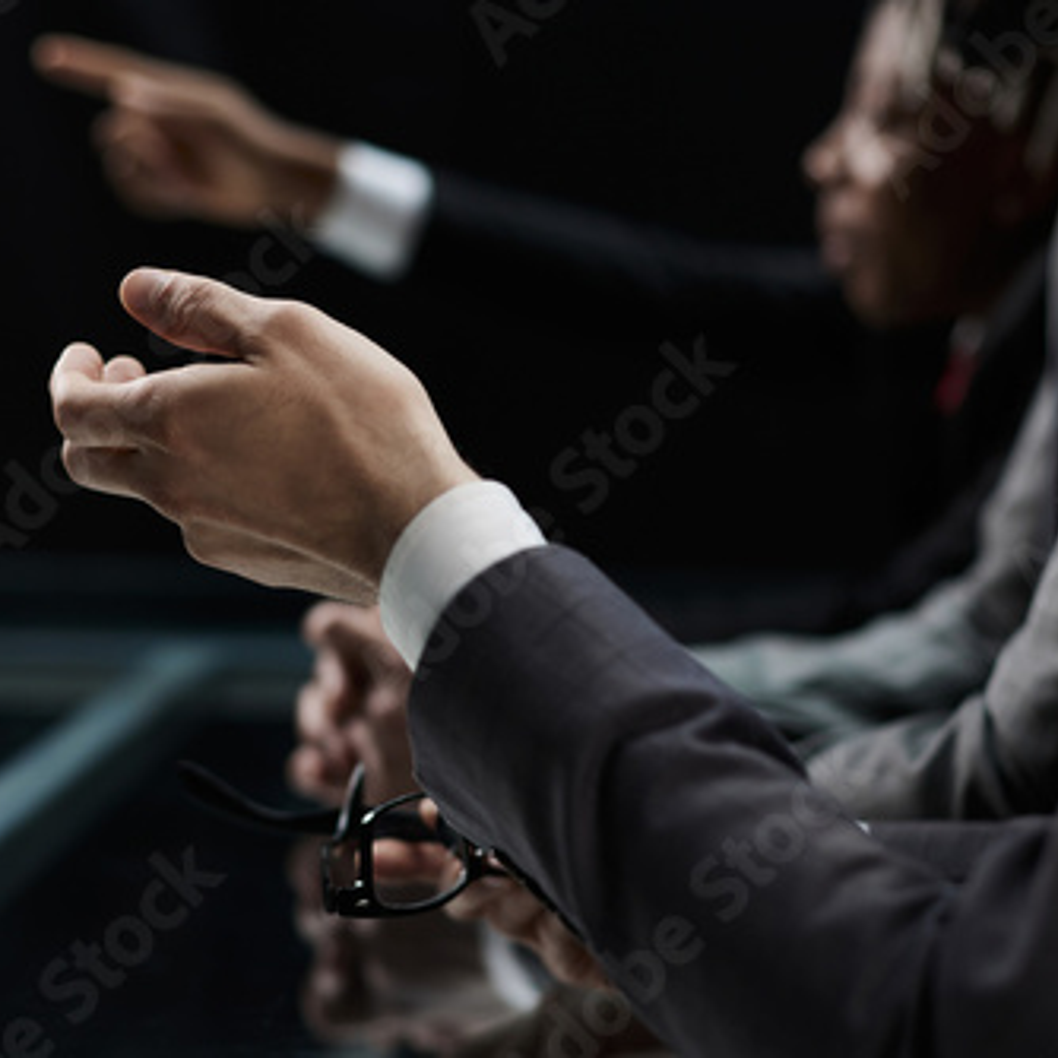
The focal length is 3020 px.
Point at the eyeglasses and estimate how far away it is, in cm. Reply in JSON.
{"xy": [359, 844], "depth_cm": 113.4}
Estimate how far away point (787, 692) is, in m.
1.51
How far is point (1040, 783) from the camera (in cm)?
120.2
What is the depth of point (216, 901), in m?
1.34
